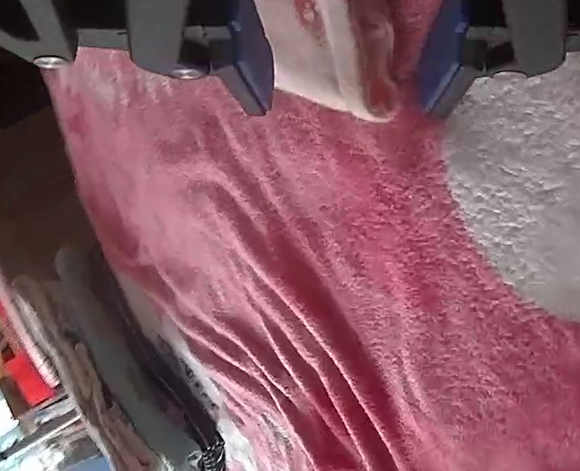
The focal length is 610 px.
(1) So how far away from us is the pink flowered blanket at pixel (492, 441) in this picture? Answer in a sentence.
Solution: The estimated depth of the pink flowered blanket at pixel (492, 441) from the camera is 188 mm.
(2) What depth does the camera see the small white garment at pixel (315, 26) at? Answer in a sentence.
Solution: The z-distance from the camera to the small white garment at pixel (315, 26) is 157 mm.
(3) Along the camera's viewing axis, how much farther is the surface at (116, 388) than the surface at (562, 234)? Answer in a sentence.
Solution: Depth-wise, the surface at (116, 388) exceeds the surface at (562, 234) by 451 mm.
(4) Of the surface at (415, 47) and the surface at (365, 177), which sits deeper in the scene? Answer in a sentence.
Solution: Comparing the surface at (415, 47) with the surface at (365, 177), the object at greater depth is the surface at (365, 177).
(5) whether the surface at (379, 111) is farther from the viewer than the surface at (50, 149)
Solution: no
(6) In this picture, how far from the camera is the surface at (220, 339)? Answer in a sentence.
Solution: The surface at (220, 339) is at a depth of 388 mm.
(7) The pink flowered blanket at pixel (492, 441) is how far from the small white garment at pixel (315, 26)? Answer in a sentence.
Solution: The actual distance between the small white garment at pixel (315, 26) and the pink flowered blanket at pixel (492, 441) is close to 141 mm.
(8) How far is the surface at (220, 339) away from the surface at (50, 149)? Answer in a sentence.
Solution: In the real scene, the surface at (220, 339) and the surface at (50, 149) are separated by 841 mm, point to point.
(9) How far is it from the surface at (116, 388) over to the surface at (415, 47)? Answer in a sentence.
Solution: A string stretched from the surface at (116, 388) to the surface at (415, 47) would measure 523 mm.
